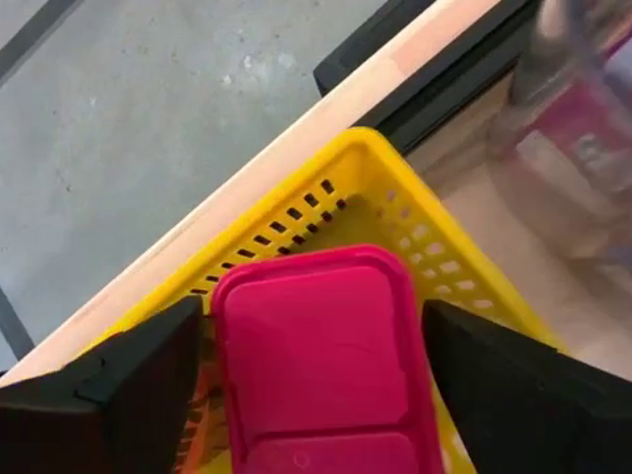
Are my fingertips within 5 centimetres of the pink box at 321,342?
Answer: Yes.
